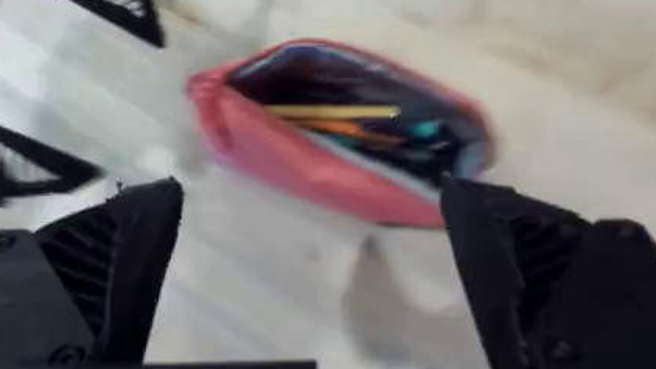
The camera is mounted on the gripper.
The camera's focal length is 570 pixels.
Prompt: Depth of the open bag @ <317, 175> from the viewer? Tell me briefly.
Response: I'd say 375 mm.

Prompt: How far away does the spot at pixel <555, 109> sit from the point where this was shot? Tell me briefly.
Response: Maybe 423 mm.

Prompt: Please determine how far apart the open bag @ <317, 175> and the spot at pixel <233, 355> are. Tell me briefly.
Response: Looks like 177 mm.

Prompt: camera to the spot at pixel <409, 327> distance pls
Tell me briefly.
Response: Close to 427 mm.

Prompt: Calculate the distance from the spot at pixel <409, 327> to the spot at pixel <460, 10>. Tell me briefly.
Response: Around 250 mm.

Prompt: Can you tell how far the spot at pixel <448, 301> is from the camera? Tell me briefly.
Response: The spot at pixel <448, 301> sits about 422 mm away.

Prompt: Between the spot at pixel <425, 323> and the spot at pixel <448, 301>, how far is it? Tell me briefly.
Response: Estimated: 23 mm.

